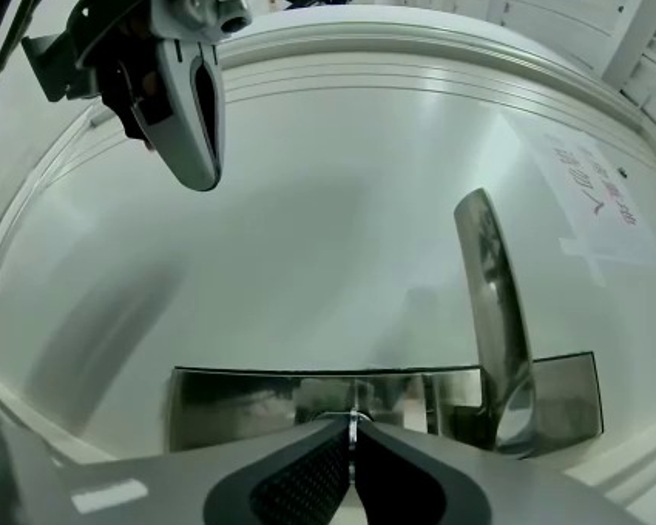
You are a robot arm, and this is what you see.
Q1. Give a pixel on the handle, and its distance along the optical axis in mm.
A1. column 493, row 318, 84 millimeters

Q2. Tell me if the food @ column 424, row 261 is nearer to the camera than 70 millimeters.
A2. I can't tell, because I don't see any food.

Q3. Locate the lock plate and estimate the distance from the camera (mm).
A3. column 244, row 403, 131 millimeters

